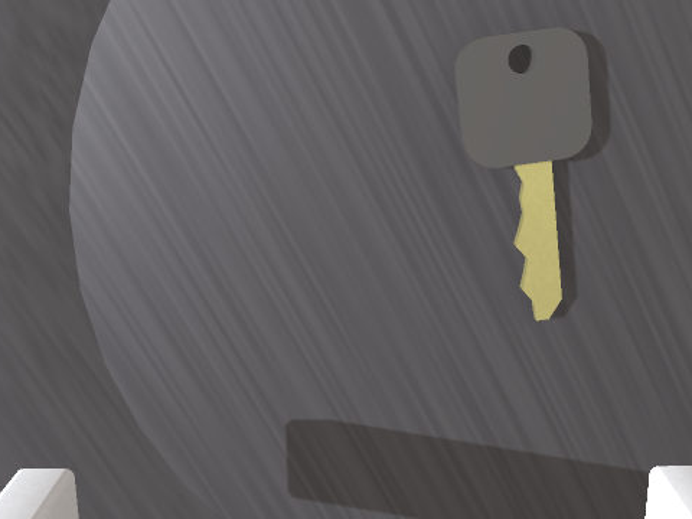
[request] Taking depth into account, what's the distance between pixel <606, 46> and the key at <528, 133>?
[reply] Straight line: 1.7 centimetres.
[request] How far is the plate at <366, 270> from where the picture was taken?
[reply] I'd estimate 12.8 centimetres.
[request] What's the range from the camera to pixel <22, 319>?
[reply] 12.7 centimetres, roughly.
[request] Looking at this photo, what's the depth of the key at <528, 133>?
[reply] 11.9 centimetres from the camera.
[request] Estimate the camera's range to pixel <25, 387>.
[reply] Close to 12.9 centimetres.
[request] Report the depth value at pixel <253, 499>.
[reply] The depth is 13.8 centimetres.
